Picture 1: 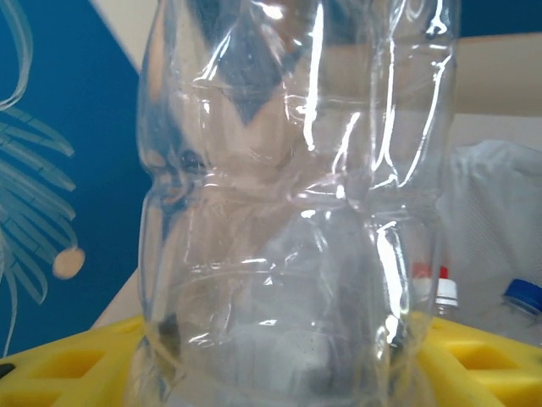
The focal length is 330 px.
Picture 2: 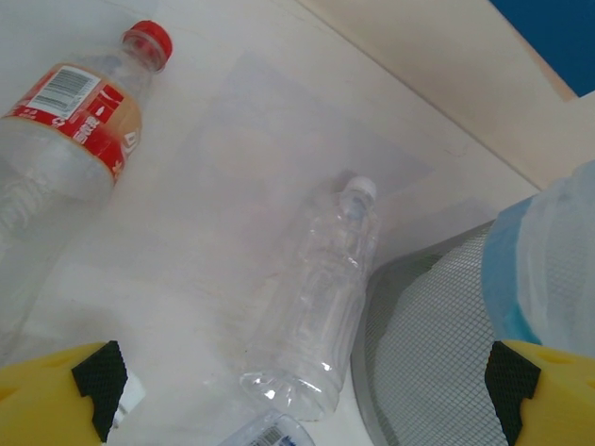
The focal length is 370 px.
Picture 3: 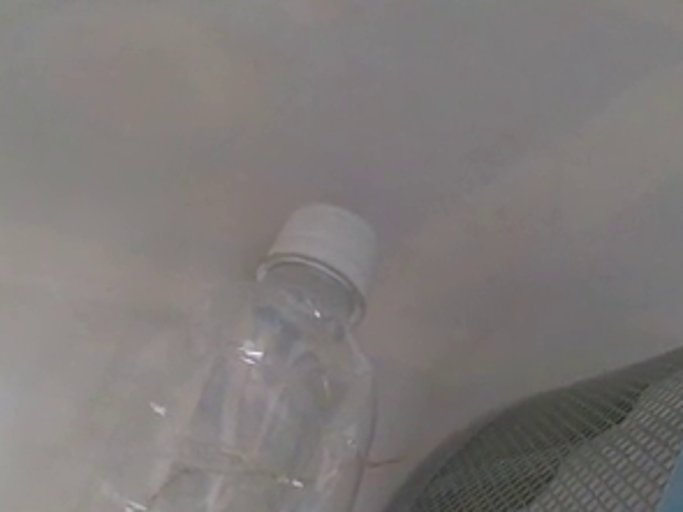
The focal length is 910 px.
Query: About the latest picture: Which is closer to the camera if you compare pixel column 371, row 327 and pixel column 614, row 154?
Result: Pixel column 371, row 327.
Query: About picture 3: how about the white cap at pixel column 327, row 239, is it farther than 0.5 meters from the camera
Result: No.
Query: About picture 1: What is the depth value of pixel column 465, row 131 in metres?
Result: Around 0.612 meters.
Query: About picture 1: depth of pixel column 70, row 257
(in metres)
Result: Around 0.396 meters.
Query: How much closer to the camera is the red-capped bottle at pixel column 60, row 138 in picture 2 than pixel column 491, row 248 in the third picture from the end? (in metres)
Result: 0.074 meters.
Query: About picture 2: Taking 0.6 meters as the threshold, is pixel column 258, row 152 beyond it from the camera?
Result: No.
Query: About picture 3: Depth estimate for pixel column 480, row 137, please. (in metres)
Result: Around 0.328 meters.
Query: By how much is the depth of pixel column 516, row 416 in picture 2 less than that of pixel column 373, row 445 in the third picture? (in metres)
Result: 0.189 meters.
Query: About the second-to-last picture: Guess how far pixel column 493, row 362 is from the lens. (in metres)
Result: Around 0.091 meters.
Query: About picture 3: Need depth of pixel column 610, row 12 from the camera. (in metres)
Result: Around 0.378 meters.
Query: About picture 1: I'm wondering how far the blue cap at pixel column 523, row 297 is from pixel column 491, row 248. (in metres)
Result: Around 0.044 meters.
